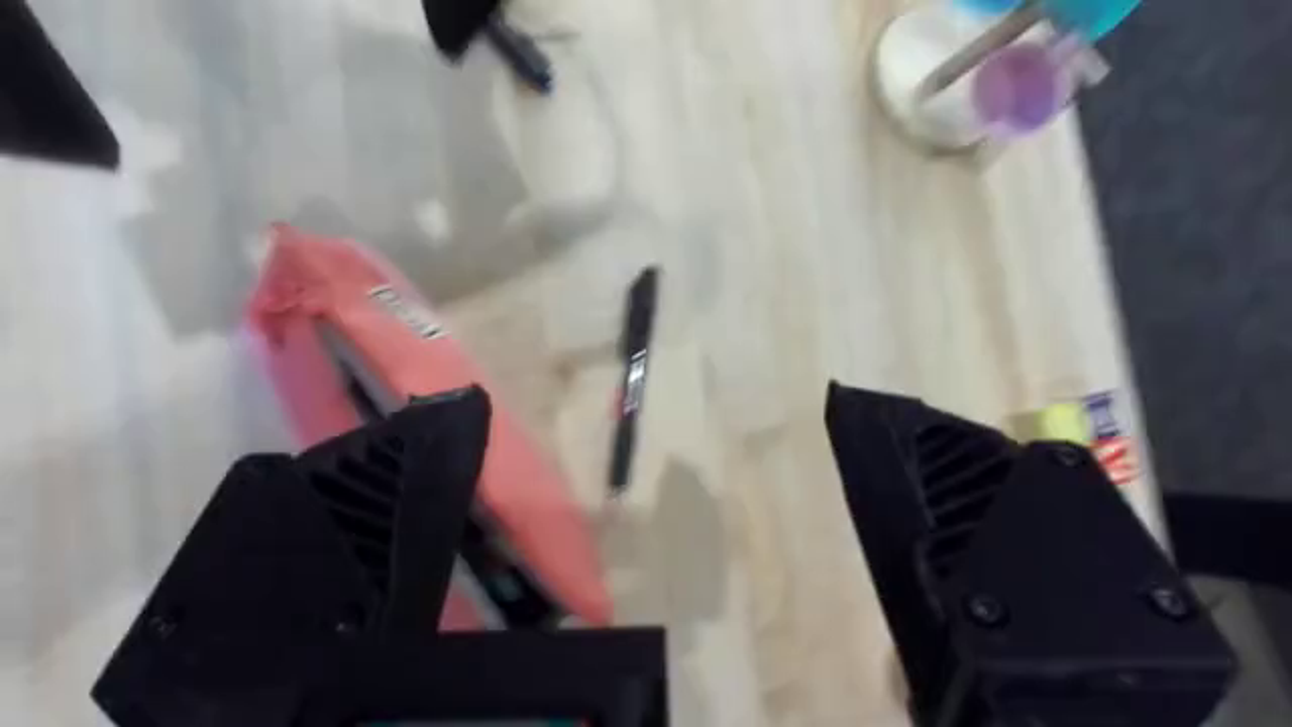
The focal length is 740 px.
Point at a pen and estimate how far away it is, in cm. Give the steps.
Location: (642, 293)
Endpoints: (614, 493), (646, 270)
Apparent size = √((646 − 614)² + (493 − 270)²) = 225 px
Physical size ≈ 12.7 cm
Depth = focal length × physical size / apparent size = 740 × 12.7 / 225 = 41.8 cm
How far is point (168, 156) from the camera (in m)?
0.37
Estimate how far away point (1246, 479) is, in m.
1.69
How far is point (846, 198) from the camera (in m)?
0.48
